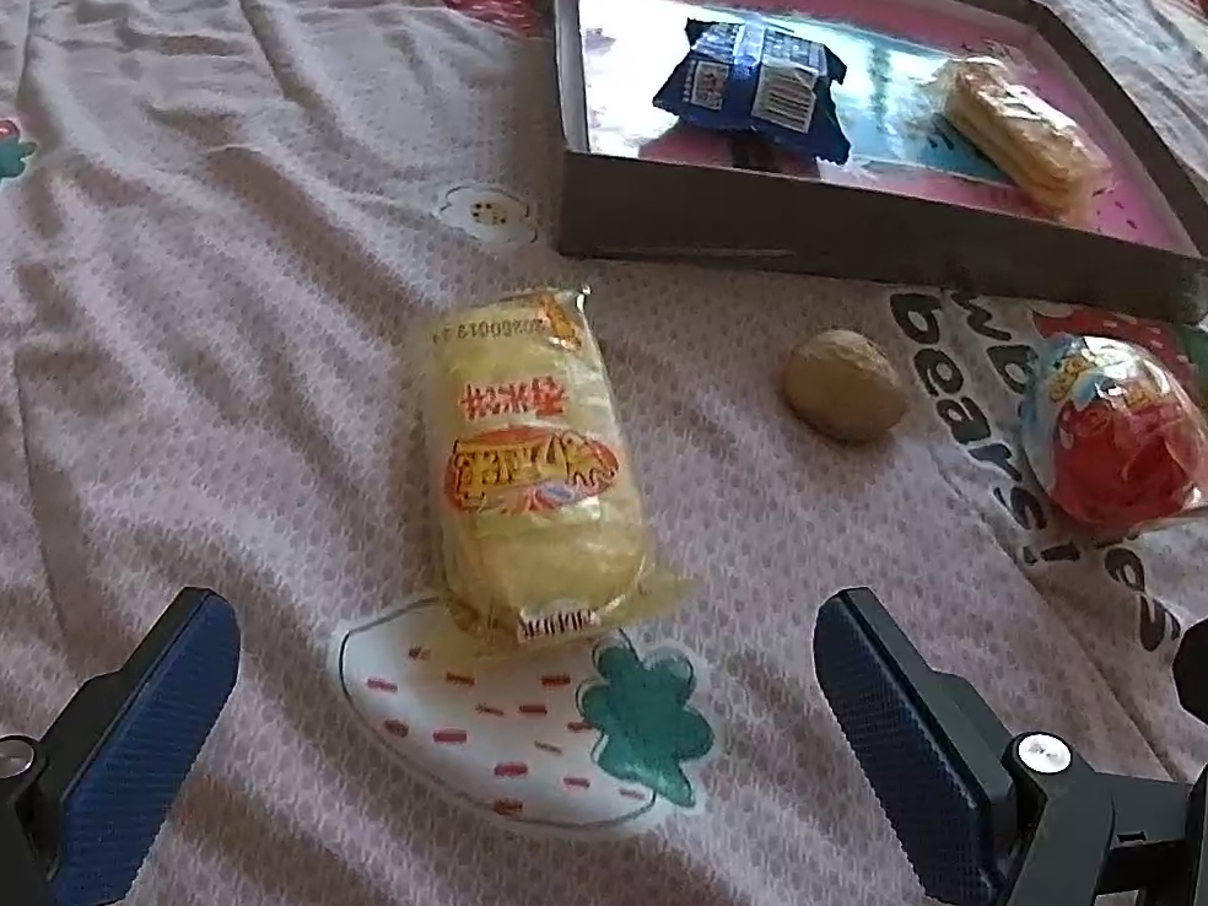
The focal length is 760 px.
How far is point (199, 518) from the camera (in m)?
0.160
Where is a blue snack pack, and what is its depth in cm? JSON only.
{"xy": [753, 77], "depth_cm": 25.0}
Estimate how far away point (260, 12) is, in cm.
30.8
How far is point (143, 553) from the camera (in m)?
0.152
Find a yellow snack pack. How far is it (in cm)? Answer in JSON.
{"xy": [548, 549], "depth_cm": 14.4}
